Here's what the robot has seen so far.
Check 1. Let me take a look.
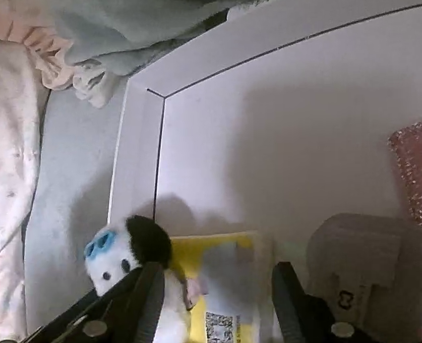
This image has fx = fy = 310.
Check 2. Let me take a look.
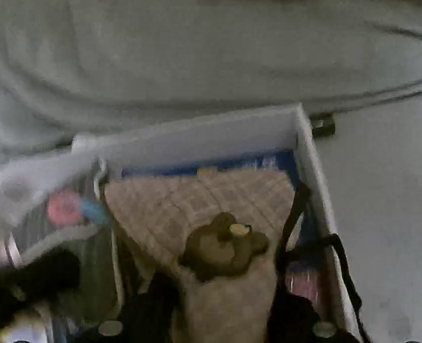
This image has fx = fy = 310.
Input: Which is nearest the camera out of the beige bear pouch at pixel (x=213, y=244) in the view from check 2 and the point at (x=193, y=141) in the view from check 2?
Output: the beige bear pouch at pixel (x=213, y=244) in the view from check 2
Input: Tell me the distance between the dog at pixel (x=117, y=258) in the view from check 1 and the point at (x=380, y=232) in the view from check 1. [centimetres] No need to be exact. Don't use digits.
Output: twelve centimetres
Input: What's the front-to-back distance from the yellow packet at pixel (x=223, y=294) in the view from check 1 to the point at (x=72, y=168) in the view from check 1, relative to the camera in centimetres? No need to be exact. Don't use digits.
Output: twenty-one centimetres
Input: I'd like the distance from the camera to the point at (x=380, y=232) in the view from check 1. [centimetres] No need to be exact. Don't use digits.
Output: ten centimetres
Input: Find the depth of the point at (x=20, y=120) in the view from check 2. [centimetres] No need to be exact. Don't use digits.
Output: twenty-six centimetres
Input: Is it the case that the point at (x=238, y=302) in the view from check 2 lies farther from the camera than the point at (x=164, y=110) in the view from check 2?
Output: no
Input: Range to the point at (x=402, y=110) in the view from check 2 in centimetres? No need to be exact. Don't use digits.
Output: twenty-two centimetres
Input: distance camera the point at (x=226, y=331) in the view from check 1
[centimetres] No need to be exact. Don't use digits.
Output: fourteen centimetres
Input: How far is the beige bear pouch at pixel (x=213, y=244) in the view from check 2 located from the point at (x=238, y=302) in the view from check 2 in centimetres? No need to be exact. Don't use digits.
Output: two centimetres
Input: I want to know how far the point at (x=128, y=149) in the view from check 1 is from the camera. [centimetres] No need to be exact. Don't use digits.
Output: twenty-two centimetres
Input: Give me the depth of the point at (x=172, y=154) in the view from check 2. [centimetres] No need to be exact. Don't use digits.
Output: twenty-one centimetres
